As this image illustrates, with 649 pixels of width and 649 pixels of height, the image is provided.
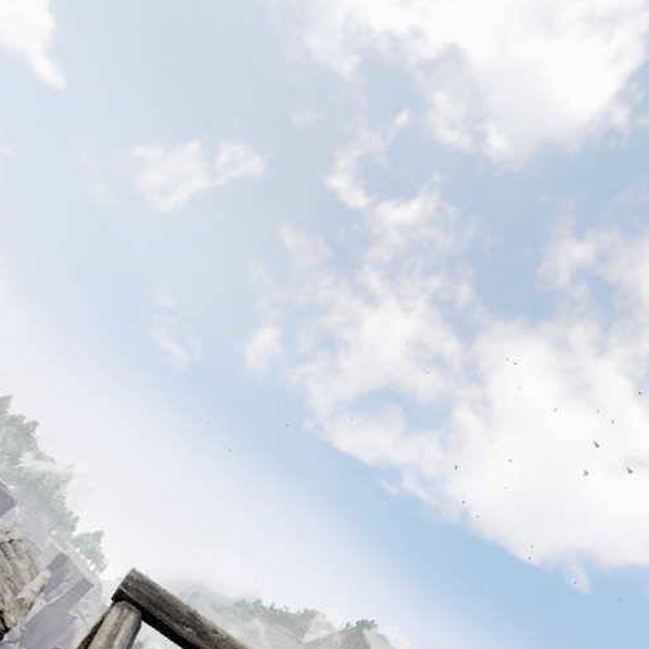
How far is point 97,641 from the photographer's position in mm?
5422

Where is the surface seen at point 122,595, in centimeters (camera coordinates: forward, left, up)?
(628, 279, -380)

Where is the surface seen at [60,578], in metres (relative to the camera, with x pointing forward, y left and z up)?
(61.66, 35.65, -34.57)

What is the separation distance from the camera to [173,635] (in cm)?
627

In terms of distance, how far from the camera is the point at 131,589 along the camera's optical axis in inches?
249

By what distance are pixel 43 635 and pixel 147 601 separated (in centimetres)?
7025

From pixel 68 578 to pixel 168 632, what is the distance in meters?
71.0

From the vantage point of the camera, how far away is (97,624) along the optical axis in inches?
249

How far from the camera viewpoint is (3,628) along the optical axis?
39.8 feet

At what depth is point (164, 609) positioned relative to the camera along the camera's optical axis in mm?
6327

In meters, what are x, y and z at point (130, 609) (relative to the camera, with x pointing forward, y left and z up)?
(6.13, 2.62, -3.91)

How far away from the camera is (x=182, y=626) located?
6294mm

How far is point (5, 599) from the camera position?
1235 centimetres

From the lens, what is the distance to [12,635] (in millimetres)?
40793
